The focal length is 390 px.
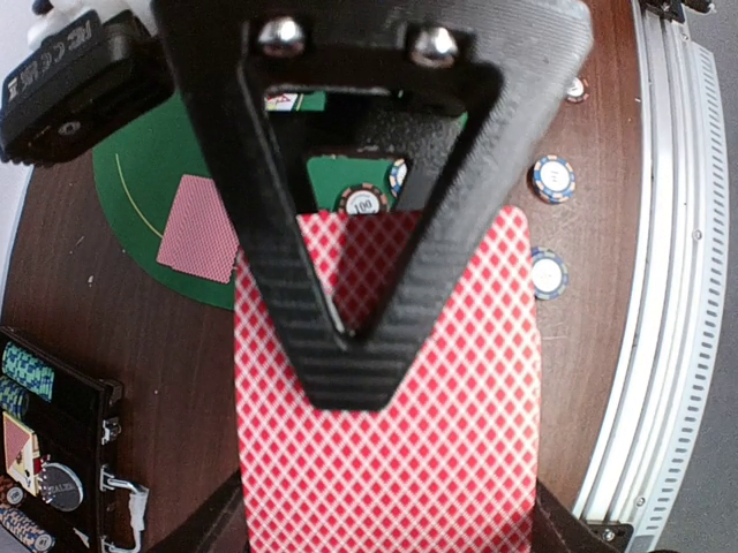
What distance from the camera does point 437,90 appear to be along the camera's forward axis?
0.059 meters

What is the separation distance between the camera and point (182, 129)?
1.101 ft

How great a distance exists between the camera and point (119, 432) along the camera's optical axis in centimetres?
31.9

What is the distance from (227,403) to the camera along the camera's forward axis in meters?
0.317

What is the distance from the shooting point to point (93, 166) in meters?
0.340

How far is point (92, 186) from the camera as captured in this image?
1.117 ft

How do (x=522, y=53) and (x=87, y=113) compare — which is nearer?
(x=522, y=53)

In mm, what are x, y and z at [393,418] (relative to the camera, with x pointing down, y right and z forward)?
(26, 3, 73)

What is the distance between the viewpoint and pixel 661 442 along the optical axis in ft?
0.952

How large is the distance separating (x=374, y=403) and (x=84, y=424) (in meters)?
0.391

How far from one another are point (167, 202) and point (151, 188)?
28mm

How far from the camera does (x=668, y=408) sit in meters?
0.292

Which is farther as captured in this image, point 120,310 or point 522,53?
point 120,310

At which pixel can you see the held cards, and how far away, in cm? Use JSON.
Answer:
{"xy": [461, 449], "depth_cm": 7.1}

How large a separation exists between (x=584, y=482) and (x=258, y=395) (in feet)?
1.134

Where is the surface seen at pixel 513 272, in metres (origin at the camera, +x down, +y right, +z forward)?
(-0.003, 0.027, 0.075)

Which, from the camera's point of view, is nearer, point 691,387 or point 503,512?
point 503,512

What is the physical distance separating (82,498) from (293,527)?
435mm
